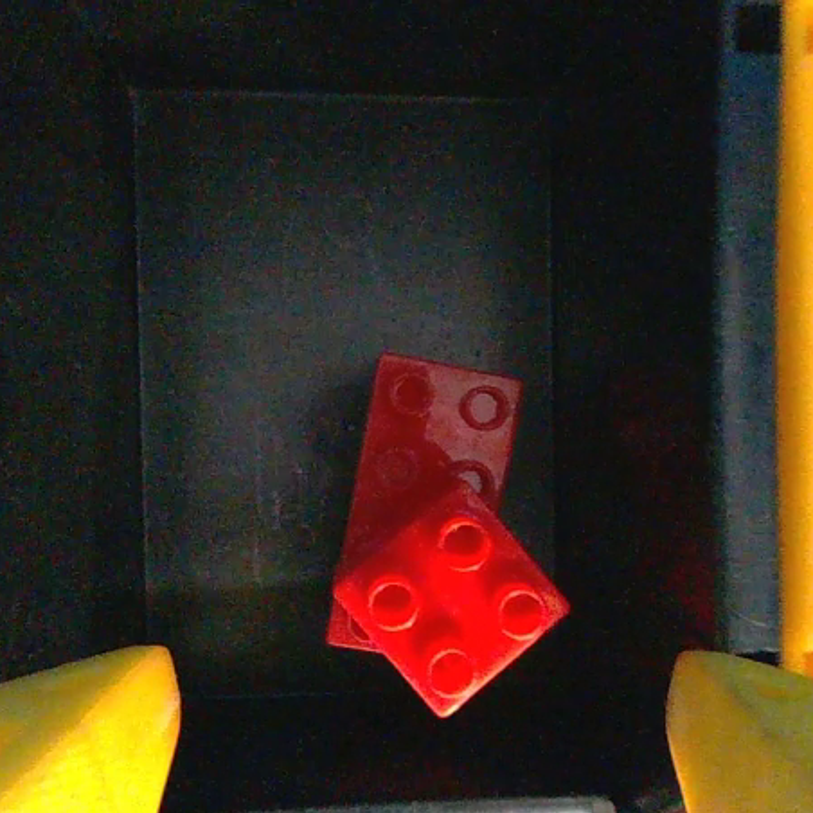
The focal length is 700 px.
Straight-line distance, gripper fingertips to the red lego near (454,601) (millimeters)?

32

